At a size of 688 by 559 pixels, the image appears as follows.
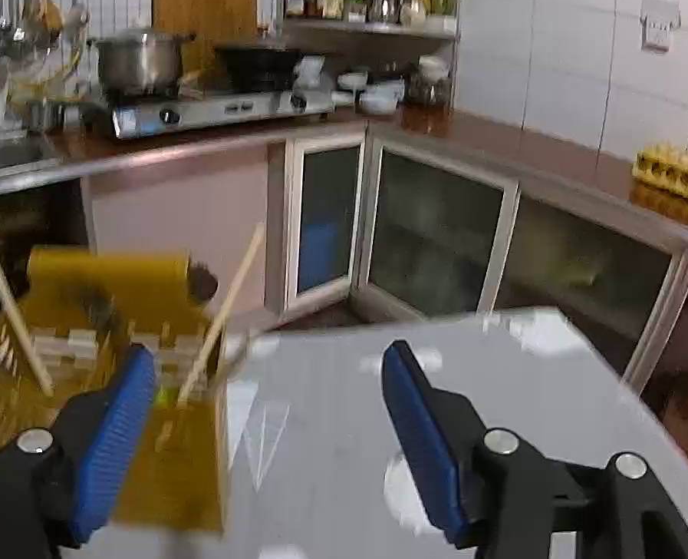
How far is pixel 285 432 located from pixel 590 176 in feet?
3.65

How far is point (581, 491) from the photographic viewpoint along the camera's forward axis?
0.07 m

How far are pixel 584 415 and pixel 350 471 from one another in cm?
23.4

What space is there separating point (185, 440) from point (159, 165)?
100.2cm

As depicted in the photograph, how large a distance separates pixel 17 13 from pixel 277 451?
1442 mm

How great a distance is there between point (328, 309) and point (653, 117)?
53.86 inches

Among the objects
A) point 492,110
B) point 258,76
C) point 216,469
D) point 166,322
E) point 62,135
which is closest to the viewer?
point 216,469

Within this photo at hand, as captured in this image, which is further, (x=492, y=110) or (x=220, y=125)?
(x=492, y=110)

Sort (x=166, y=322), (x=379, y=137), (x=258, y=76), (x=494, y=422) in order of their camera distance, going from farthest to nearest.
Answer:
(x=379, y=137) → (x=258, y=76) → (x=494, y=422) → (x=166, y=322)

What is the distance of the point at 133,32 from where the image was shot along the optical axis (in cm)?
103.0

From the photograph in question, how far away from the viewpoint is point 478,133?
145.7cm

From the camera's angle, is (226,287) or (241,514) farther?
(226,287)

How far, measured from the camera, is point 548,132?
159.7 cm

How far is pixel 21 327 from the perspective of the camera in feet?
0.82

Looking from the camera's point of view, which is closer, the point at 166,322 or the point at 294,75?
the point at 166,322

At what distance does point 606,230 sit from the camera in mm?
1057

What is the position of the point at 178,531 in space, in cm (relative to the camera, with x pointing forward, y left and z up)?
(27.2, 10.2, -17.3)

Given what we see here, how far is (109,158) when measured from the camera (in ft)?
3.09

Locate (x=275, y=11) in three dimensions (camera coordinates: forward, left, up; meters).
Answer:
(1.667, 0.246, 1.068)

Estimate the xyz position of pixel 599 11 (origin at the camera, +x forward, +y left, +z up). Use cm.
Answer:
(126.9, -93.2, 86.8)

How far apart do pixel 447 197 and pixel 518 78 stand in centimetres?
66.9

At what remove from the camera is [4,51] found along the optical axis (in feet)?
3.22

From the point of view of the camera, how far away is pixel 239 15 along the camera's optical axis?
1545 millimetres
